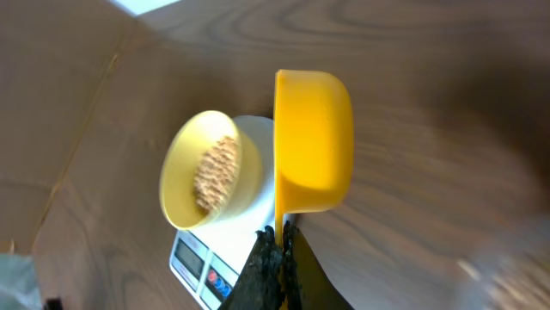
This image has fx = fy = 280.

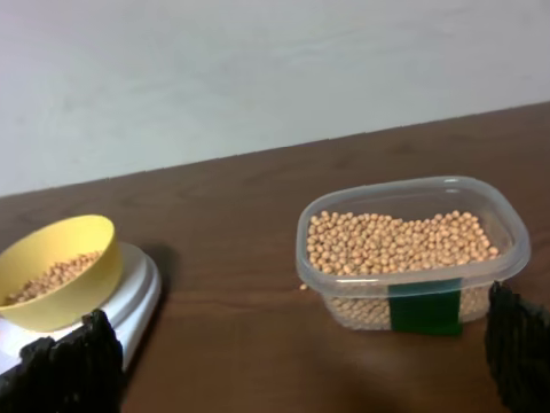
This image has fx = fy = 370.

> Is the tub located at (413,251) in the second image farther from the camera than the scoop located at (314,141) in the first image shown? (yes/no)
yes
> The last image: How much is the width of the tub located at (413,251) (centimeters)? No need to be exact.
approx. 15 centimetres
